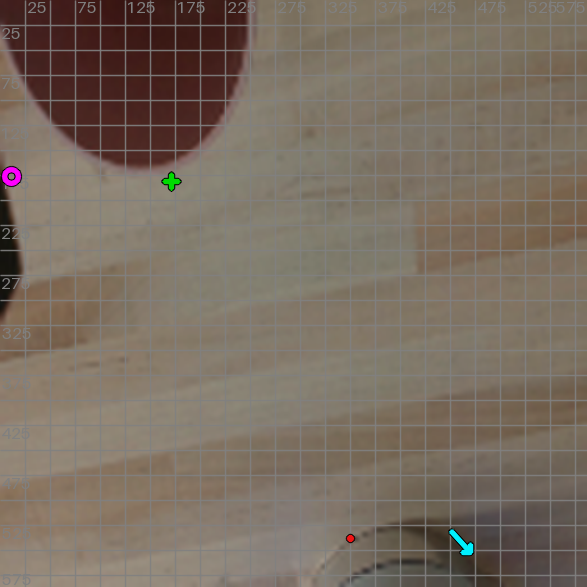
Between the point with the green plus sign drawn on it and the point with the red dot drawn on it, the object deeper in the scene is the point with the red dot drawn on it.
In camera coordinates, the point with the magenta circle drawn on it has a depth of 0.25m.
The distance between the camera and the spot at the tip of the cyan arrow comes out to 0.34m.
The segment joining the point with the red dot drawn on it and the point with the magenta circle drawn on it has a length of 0.23m.
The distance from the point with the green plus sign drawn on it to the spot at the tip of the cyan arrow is 0.24m.
